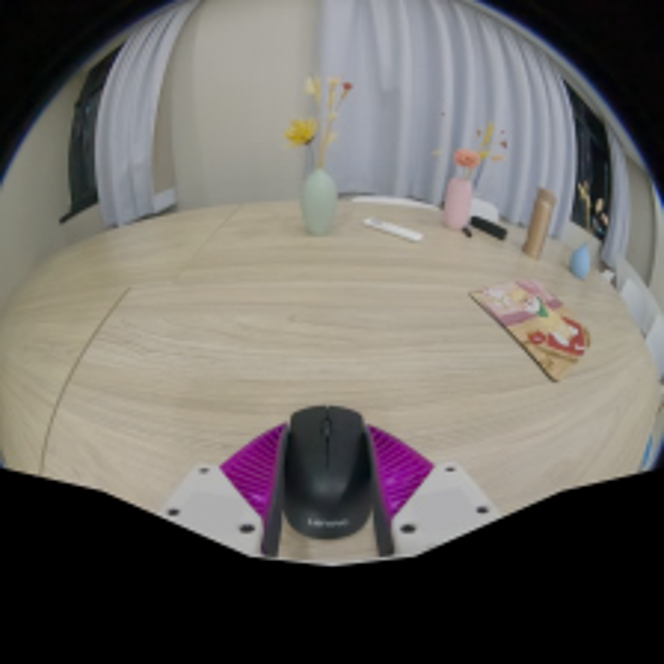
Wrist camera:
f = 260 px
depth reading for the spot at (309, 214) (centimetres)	46.5
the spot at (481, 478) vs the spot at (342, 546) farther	spot at (481, 478)
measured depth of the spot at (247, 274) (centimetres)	38.0
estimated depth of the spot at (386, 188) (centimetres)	100.2
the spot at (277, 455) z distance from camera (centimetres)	11.2
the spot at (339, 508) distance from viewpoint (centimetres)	10.1
